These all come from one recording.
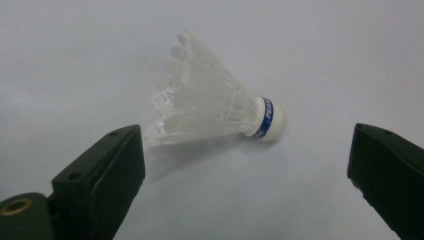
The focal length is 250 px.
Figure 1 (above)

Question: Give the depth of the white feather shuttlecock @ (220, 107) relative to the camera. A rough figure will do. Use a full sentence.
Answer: Along the camera's viewing axis, the white feather shuttlecock @ (220, 107) is 5 inches out.

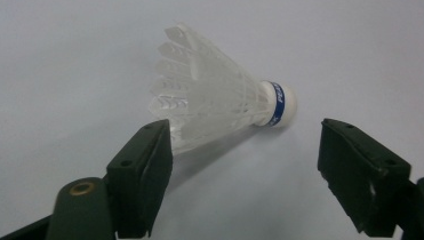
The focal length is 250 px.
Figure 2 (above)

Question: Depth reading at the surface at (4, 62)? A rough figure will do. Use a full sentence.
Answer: From the lens, the surface at (4, 62) is about 5 inches away.

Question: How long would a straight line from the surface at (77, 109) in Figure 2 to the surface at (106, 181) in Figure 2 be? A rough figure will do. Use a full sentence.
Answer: Taking depth into account, the surface at (77, 109) in Figure 2 and the surface at (106, 181) in Figure 2 are 3 inches apart.

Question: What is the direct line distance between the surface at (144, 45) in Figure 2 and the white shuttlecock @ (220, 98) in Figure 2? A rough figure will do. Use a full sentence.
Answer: Measured in 3D, the distance from the surface at (144, 45) in Figure 2 to the white shuttlecock @ (220, 98) in Figure 2 is 3 inches.

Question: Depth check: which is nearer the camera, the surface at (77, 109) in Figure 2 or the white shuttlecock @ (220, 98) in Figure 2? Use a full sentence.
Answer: Of the surface at (77, 109) in Figure 2 and the white shuttlecock @ (220, 98) in Figure 2, nearest the camera position is the white shuttlecock @ (220, 98) in Figure 2.

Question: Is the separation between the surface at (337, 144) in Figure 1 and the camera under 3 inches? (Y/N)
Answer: N

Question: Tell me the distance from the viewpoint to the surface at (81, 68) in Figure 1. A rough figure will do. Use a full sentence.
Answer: The surface at (81, 68) in Figure 1 appears at a camera distance of 6 inches.

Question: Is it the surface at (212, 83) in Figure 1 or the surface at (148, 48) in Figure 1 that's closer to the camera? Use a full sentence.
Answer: In the comparison between the surface at (212, 83) in Figure 1 and the surface at (148, 48) in Figure 1, the closer to the camera is the surface at (212, 83) in Figure 1.

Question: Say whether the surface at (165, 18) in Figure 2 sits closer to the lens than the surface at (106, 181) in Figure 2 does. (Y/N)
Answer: N

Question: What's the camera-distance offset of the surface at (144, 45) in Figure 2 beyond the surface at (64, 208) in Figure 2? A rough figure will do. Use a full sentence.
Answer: Compared with the surface at (64, 208) in Figure 2, the surface at (144, 45) in Figure 2 is farther from the lens by 4 inches.

